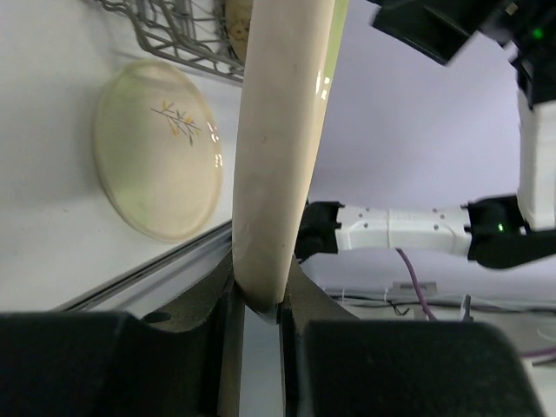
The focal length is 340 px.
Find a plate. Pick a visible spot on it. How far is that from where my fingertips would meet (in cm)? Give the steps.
Where the fingertips would meet: pixel (263, 251), depth ≈ 14.9 cm
Plate: pixel (155, 138), depth ≈ 38.4 cm
Ahead = object depth - fingertip depth = 38.4 - 14.9 = 23.5 cm
Right of the fingertips ≈ -13.2 cm
Down from the fingertips ≈ -9.9 cm
Total distance = sqrt(ahead^2 + right^2 + down^2) = sqrt(23.5^2 + (-13.2)^2 + (-9.9)^2) = 28.7 cm
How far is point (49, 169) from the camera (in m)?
0.279
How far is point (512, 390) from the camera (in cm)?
2.9
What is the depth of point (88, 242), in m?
0.309
